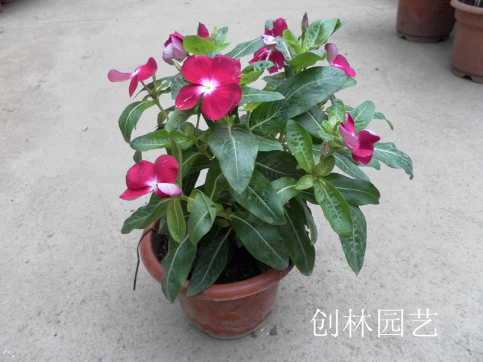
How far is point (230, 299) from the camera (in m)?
0.392
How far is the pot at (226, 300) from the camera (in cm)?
45.2
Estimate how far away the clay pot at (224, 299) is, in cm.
45.2
